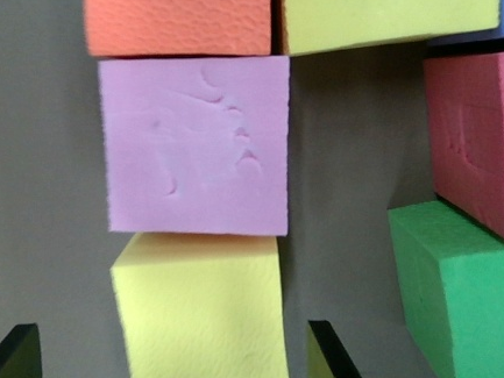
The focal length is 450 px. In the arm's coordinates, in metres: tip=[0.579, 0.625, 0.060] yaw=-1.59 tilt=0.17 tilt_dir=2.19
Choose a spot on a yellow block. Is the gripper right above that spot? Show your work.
Yellow block: at (201, 320)
Where the gripper would land: (173, 329)
Gap right in the image ≈ 0.011 m
Gap up in the image ≈ 0.005 m
Image right, in the arm's axes = (cos(yaw), sin(yaw)) = (cos(-1.59), sin(-1.59)) = (-0.019, -1.000)
Image up, in the arm's axes = (-sin(yaw), cos(yaw)) = (1.000, -0.019)
Move = gap right · image right + gap up · image up = 0.011 · (-0.019, -1.000) + 0.005 · (1.000, -0.019) = (0.005, -0.011) m
Goal = tip + move = (0.579, 0.625) + (0.005, -0.011) = (0.584, 0.614) m
Distance to move = √(0.005² + (-0.011)²) = 0.012 m
Lined up (within 0.02 m)? 0.012 < 0.02, so yes
